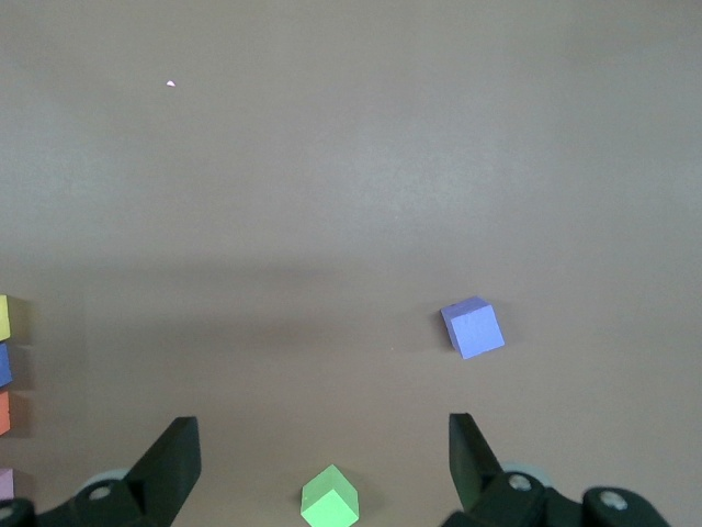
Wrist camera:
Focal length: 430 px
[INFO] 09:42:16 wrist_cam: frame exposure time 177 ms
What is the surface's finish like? It is a smooth, plain grey-beige with a slight sheen and soft reflections.
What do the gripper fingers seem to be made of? They look like black plastic with metal screws.
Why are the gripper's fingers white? They aren't; they're black.
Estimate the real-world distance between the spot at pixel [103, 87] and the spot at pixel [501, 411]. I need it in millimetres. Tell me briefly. Roughly 731 millimetres.
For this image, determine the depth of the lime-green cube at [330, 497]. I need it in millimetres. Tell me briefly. About 589 millimetres from the camera.
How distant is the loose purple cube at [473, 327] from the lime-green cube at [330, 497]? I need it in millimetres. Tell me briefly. roughly 309 millimetres
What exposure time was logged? 177 ms
